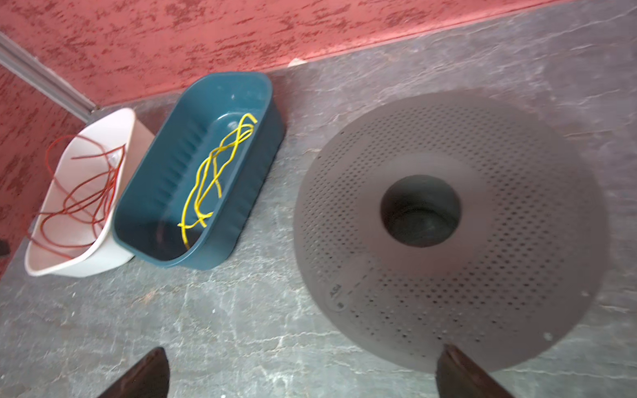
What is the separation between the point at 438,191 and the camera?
0.739 feet

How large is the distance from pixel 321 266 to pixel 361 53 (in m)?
0.305

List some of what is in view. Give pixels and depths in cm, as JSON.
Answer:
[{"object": "grey perforated spool", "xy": [505, 266], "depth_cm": 17.5}]

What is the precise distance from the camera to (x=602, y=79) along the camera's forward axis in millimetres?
274

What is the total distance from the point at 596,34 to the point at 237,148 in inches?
15.49

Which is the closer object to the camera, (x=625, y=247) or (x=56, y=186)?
(x=625, y=247)

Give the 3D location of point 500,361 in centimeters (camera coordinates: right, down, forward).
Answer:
(10.0, 8.4, 15.6)

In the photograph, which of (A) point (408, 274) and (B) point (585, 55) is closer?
(A) point (408, 274)

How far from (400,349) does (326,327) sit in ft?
0.318

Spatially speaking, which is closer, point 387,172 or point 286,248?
point 387,172

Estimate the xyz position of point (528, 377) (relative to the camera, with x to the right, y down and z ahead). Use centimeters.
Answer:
(14.6, 11.7, 20.0)

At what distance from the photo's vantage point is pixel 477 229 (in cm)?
18.9

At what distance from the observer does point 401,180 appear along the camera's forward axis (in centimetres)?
22.5

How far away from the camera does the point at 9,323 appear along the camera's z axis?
405mm

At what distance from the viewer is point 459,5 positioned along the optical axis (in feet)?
1.192

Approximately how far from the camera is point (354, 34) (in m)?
0.412

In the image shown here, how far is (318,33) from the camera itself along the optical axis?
0.418 meters

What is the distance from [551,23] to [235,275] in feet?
1.399
